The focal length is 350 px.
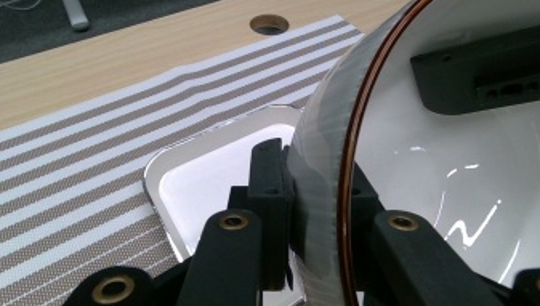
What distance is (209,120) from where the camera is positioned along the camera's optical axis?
1.068 ft

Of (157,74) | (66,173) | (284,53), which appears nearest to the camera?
(66,173)

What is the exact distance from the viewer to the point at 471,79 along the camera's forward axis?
9.7cm

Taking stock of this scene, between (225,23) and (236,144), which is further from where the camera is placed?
(225,23)

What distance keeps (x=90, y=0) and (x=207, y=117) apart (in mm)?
1726

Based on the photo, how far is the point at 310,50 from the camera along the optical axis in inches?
15.90

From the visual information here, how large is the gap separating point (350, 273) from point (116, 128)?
0.977 feet

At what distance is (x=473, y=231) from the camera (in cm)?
14.0

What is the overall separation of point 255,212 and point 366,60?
0.133 feet

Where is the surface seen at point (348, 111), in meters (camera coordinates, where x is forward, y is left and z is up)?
(0.069, -0.016, 0.008)

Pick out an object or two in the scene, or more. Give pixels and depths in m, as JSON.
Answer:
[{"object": "white square plate", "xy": [204, 180], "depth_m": 0.282}, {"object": "bowl", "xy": [404, 165], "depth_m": 0.137}]

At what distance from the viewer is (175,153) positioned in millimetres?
284

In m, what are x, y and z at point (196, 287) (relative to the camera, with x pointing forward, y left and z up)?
(0.055, 0.012, -0.021)

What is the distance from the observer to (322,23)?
44.4 centimetres

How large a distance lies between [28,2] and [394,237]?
6.839 feet

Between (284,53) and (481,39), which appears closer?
(481,39)

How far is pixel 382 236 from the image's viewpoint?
6.6cm

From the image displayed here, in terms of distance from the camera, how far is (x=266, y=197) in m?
0.078
